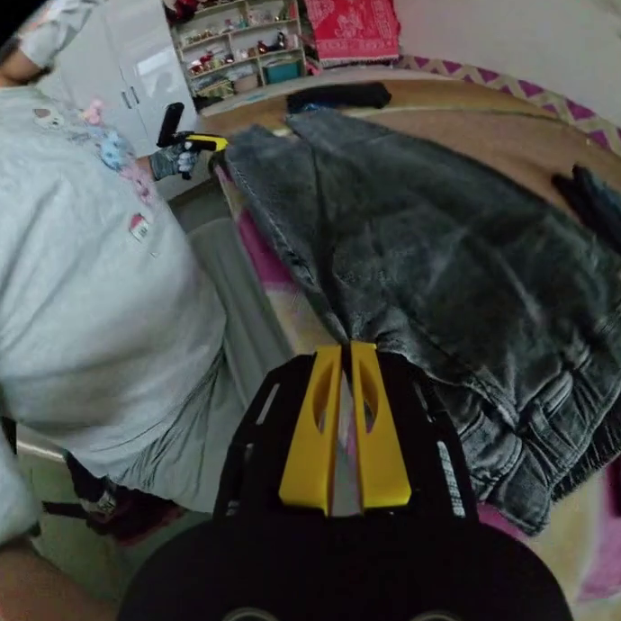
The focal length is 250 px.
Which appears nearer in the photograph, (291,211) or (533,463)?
(533,463)

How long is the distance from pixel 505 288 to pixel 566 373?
0.148 meters

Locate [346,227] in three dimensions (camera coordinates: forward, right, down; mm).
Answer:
(456, 63, -153)

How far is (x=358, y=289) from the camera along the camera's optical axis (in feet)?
1.220

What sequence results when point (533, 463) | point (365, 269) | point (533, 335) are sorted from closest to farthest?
point (533, 463) → point (533, 335) → point (365, 269)

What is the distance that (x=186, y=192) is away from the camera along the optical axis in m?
2.988

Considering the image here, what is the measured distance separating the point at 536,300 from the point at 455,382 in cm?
19.2

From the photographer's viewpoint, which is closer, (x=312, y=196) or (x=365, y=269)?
(x=365, y=269)

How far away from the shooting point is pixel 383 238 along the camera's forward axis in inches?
16.29

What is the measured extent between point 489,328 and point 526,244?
234 mm

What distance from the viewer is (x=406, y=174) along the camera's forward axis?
53.7cm

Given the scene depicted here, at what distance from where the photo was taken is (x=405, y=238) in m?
0.398

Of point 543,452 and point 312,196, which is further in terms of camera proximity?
point 312,196

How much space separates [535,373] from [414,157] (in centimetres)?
60.4

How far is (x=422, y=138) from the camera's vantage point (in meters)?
0.658

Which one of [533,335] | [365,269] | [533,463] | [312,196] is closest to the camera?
[533,463]

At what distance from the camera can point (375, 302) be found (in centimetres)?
35.1

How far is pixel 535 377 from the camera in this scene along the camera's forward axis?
21.6 centimetres

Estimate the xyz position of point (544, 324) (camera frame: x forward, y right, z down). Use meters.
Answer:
(0.251, 0.313, 0.008)

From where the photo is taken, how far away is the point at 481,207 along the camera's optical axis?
0.440 m

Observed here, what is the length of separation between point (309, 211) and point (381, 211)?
0.148 meters

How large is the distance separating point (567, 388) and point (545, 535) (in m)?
0.187

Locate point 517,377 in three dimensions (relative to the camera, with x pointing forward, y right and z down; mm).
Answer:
(226, 239, 72)
